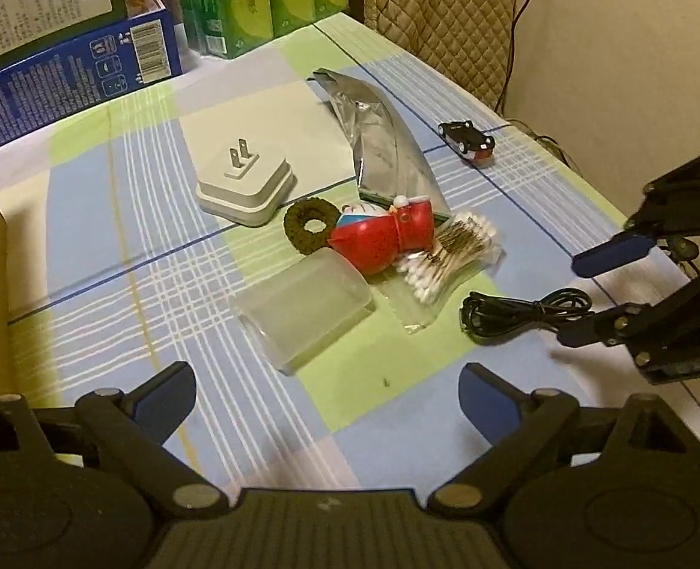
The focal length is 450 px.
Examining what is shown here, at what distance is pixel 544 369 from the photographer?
25.8 cm

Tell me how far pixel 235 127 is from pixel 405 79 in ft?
0.656

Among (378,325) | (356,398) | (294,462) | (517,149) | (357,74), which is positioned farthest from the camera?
(357,74)

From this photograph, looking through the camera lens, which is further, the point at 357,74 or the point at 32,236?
the point at 357,74

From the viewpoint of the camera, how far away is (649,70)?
614 millimetres

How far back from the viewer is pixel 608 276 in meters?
0.301

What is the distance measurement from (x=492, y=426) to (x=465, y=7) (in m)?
0.859

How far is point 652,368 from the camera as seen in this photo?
16.0cm

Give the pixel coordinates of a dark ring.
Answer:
[310,227]

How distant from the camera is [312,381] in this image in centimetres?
25.4

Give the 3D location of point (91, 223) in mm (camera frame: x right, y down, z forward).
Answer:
(-211, -48, 320)

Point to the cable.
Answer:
[521, 308]

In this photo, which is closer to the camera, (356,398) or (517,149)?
(356,398)

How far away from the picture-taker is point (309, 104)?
1.383 feet

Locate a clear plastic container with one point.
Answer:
(304, 305)

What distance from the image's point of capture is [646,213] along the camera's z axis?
0.206 metres

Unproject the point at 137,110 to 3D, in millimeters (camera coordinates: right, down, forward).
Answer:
(-226, -184, 414)

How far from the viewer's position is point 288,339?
25.8 cm

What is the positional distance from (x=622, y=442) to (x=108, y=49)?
1.720ft

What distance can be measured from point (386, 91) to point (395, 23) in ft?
1.088
